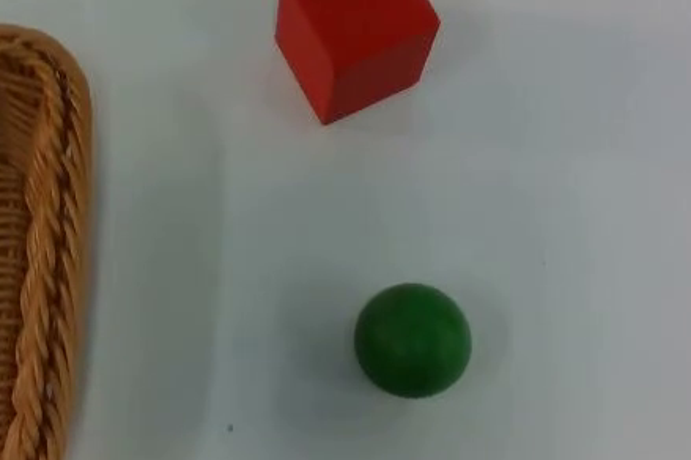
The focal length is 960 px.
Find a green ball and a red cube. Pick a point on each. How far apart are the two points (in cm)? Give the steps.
Green ball: pixel (413, 339), depth: about 35.2 cm
Red cube: pixel (358, 24), depth: about 38.2 cm
Difference across the image: about 12.5 cm
Depth difference = 38.2 - 35.2 = 3.0 cm
Distance = sqrt(difference across the image^2 + depth difference^2) = sqrt(12.5^2 + 3.0^2) = 12.9 cm
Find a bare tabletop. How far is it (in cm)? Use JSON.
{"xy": [554, 224], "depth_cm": 40.7}
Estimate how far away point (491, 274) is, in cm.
40.0
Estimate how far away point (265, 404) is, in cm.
38.6
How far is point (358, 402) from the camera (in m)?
0.39
